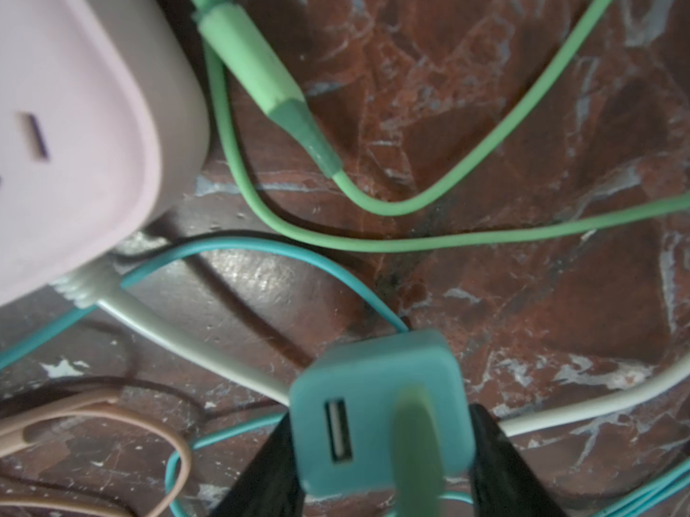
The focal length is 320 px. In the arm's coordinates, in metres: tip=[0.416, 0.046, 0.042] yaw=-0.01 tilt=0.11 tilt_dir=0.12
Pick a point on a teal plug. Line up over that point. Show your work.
Teal plug: at (377, 400)
Where the gripper would land: (370, 335)
Offset right in the image ~ -0.001 m
Offset up in the image ~ 0.025 m (measured parallel to the ground, though from here the point appears below the landing spot)
Image right, in the arm's axes = (cos(yaw), sin(yaw)) = (cos(-0.01), sin(-0.01)) = (1.000, -0.010)
Image up, in the arm's axes = (-sin(yaw), cos(yaw)) = (0.010, 1.000)
Move = offset right * image right + offset up * image up = -0.001 * (1.000, -0.010) + 0.025 * (0.010, 1.000) = (-0.001, 0.025) m
Target = tip + move = (0.416, 0.046) + (-0.001, 0.025) = (0.415, 0.071) m
Distance to move = sqrt((-0.001)**2 + 0.025**2) = 0.025 m
Already lined up (within 0.02 m)? 0.025 >= 0.02, so no
